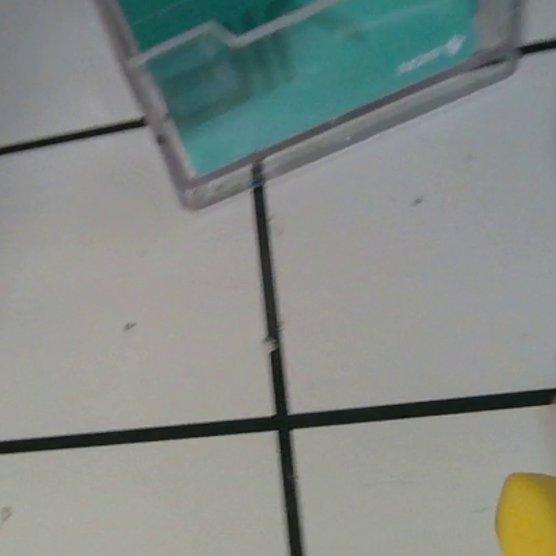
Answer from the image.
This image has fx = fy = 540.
which way do i move the gripper sideways to get away from the box near (309,73)?
left
Considering only up and down in the image, which one takes the gripper toward the box near (309,73)?
up
